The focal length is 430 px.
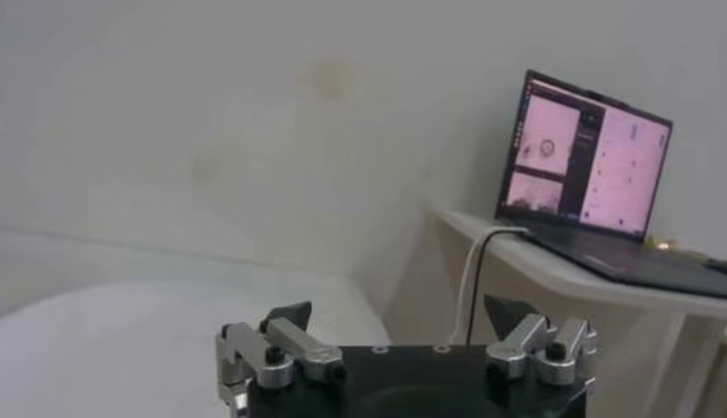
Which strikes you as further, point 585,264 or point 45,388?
point 585,264

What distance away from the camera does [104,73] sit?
0.624 m

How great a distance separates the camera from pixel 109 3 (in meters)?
0.609

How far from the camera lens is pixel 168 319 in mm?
476

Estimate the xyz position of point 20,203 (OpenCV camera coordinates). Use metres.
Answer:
(-0.495, -0.008, 0.630)

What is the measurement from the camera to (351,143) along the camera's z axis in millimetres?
726

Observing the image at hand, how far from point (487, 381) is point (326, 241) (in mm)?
612

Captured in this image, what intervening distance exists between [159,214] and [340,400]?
62.5 centimetres

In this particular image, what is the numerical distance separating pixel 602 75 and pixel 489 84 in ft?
0.797

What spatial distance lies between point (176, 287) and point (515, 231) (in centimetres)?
45.5

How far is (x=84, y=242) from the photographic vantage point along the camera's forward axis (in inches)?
25.38

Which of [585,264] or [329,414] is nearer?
[329,414]

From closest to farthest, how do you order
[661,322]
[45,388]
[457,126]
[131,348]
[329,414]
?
[329,414] < [45,388] < [131,348] < [457,126] < [661,322]

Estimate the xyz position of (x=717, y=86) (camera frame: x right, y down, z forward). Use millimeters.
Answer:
(751, -261, 864)

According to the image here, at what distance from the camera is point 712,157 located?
0.902m

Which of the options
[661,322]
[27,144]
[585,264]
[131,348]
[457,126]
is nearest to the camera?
[131,348]

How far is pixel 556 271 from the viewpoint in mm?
479

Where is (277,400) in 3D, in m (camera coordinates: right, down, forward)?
(-0.028, 0.062, 0.139)

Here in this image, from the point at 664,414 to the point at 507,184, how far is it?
51.8cm

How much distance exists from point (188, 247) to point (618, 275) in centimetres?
61.7

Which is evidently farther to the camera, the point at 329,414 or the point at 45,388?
the point at 45,388

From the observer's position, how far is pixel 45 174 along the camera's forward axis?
0.631m

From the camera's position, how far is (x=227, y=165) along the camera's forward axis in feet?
2.255
